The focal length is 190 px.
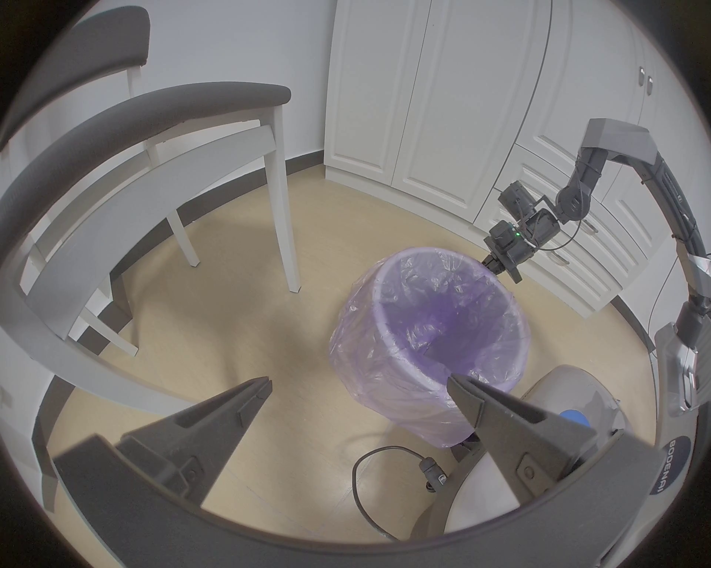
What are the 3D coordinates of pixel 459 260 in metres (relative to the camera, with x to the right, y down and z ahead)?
(0.169, -0.042, 0.286)

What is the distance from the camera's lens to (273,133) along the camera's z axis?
21.1 centimetres

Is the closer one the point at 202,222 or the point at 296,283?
the point at 296,283

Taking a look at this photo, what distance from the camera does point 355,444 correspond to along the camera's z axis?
29.9cm

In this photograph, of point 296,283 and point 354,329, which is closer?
point 354,329

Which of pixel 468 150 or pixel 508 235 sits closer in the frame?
pixel 508 235

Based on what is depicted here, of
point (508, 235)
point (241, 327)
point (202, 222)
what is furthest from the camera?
point (202, 222)

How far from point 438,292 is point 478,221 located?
60.0 cm

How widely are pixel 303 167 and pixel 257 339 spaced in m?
1.068

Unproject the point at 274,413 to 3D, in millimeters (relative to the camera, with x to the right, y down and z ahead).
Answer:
(-155, 248, 315)

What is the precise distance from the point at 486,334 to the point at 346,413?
291mm

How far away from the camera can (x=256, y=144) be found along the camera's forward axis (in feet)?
0.603

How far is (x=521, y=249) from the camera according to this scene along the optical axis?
0.254 m

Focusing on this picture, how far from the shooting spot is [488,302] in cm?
26.7

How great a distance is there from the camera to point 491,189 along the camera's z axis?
57.7 centimetres

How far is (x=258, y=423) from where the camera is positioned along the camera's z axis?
11.71 inches

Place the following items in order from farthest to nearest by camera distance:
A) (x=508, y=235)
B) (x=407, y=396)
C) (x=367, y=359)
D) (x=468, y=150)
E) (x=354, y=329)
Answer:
(x=468, y=150) > (x=508, y=235) > (x=354, y=329) > (x=367, y=359) > (x=407, y=396)

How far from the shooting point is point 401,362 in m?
0.174

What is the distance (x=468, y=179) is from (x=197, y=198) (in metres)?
1.086

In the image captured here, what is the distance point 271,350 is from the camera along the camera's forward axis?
39.3 centimetres

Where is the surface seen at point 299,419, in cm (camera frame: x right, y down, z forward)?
(-10.6, 25.7, 31.6)

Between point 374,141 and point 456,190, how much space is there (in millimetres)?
403

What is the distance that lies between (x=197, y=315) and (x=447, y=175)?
3.129 ft
